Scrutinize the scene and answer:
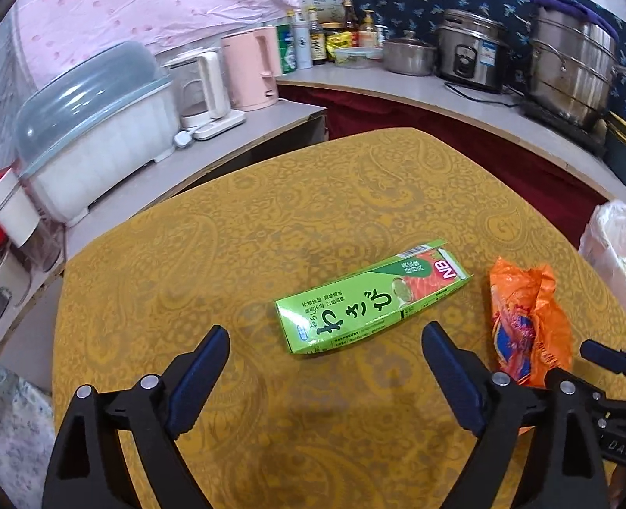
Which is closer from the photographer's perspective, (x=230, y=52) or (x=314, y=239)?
(x=314, y=239)

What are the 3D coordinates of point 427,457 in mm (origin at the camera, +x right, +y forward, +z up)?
(78, 132, -142)

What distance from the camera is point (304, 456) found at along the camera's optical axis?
0.473 ft

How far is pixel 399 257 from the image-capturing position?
0.218m

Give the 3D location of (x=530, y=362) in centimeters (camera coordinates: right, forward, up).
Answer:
(17.3, 14.6, -8.8)

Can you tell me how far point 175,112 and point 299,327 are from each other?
0.572 metres

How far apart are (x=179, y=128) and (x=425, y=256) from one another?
0.597m

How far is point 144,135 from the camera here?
0.437m

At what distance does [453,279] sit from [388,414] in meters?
0.120

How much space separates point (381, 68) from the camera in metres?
0.724

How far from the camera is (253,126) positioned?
57.5 cm

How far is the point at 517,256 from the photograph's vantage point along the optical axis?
227 millimetres

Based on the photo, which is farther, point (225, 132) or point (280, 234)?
point (225, 132)

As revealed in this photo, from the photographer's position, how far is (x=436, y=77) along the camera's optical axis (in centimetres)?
65.9

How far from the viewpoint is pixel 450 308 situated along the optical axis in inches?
8.00

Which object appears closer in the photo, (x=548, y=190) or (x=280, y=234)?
(x=280, y=234)

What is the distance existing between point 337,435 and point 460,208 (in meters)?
0.276

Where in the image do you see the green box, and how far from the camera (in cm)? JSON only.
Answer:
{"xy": [372, 296], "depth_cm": 19.3}
